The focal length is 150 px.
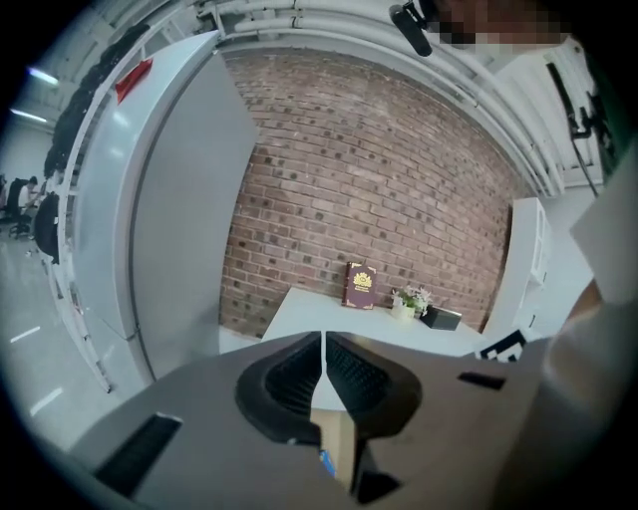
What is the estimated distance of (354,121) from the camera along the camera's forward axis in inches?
27.63

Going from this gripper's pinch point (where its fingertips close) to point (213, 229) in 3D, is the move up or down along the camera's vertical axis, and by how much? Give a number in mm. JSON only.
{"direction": "up", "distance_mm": 160}

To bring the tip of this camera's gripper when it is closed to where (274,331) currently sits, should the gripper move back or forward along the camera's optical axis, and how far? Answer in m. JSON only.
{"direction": "forward", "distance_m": 0.294}

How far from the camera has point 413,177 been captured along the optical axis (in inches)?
29.72

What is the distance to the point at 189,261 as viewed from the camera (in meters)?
0.447

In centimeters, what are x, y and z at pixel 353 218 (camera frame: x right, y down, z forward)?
(18.0, -19.3, 77.2)

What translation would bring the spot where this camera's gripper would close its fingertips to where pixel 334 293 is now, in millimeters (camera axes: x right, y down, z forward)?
(75, 160, 702)

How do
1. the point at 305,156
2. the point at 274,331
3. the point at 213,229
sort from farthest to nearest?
the point at 305,156 → the point at 213,229 → the point at 274,331

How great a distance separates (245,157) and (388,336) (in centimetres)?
101.4

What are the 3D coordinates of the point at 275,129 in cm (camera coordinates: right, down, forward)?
(-25.0, -71.7, 69.5)

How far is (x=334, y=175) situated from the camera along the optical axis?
0.742 m

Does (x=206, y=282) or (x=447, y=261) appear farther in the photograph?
(x=447, y=261)

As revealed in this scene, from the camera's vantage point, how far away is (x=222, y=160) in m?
0.464

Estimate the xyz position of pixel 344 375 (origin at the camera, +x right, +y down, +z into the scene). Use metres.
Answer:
(0.016, 0.076, 0.079)

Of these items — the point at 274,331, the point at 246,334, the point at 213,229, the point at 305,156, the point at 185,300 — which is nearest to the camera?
the point at 274,331

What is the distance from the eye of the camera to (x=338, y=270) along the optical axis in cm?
79.9

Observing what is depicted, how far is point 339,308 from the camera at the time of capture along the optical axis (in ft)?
2.243

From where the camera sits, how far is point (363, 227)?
779 millimetres

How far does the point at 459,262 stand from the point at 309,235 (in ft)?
3.422

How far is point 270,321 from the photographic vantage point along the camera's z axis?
817 mm

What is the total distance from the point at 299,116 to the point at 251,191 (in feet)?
1.759

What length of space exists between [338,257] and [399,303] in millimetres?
388

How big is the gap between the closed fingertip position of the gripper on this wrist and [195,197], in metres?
0.566

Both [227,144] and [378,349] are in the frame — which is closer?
[378,349]

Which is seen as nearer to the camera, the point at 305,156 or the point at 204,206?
the point at 204,206

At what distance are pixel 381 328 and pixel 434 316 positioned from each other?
33.9cm

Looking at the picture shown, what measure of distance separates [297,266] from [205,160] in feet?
2.012
